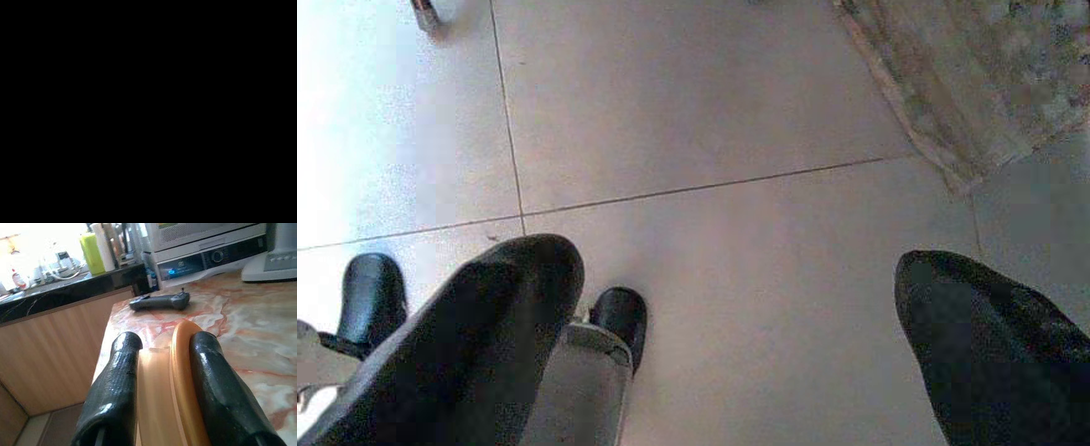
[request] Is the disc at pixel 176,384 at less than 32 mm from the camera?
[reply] nope
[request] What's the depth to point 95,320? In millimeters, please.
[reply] 1050
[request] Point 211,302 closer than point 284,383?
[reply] nope
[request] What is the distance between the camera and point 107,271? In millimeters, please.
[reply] 1008
